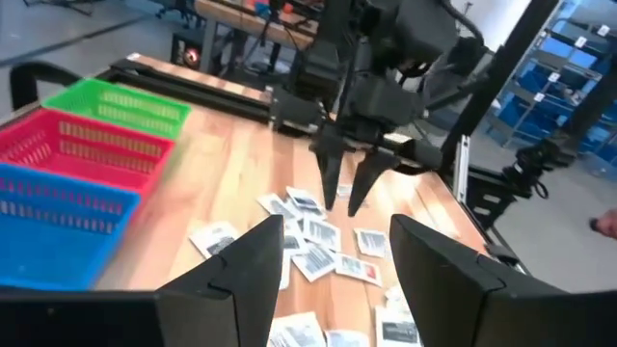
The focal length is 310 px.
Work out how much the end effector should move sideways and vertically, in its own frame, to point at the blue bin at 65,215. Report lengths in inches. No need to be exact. left 10 inches; down 3 inches
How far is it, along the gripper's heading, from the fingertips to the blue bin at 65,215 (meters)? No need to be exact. 0.17 meters
